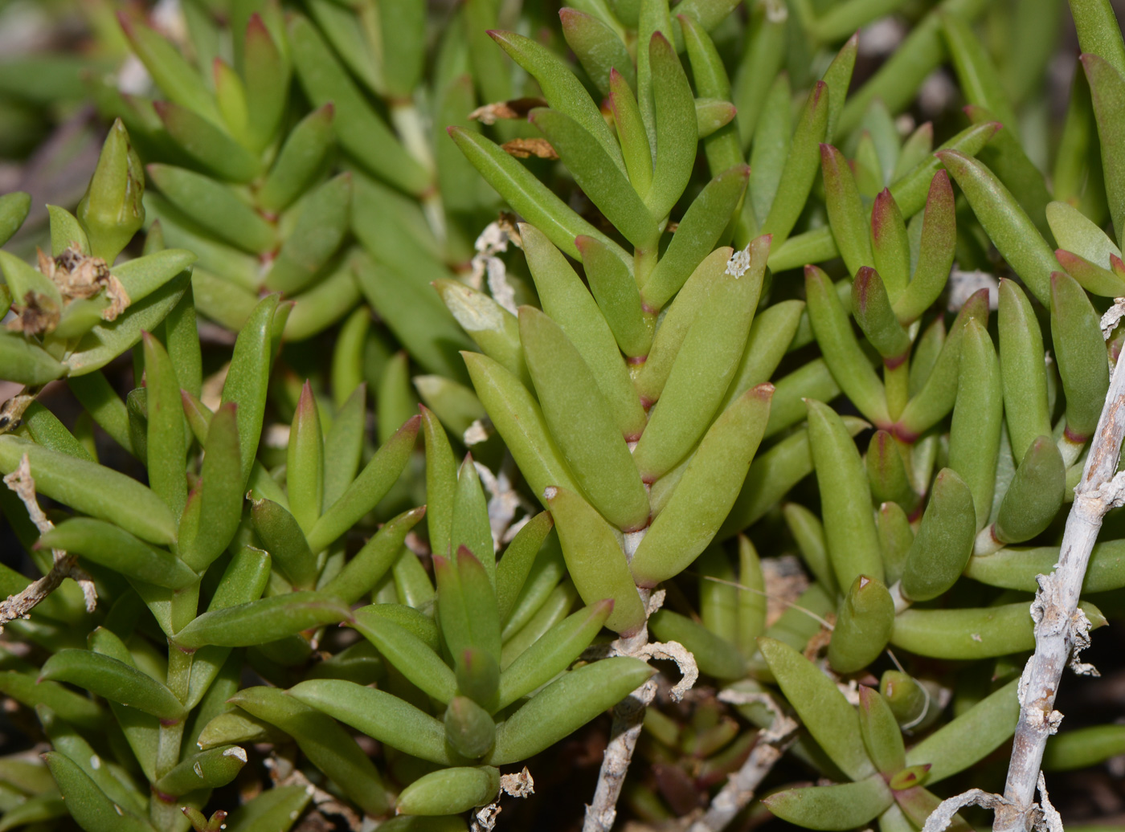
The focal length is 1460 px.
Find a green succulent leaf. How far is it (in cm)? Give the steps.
Pixel: (819, 708)
Opposite edges: (765, 637), (885, 807)
Span in the image = sqrt((885 - 765)**2 + (807 - 637)**2) = 208 px
Actual span ~ 2.2 cm
Distance = focal length * actual span / span in the image = 1460 * 2.2 / 208 = 15.4 cm
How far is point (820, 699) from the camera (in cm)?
15.4
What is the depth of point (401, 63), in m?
0.199
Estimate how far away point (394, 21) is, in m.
0.196
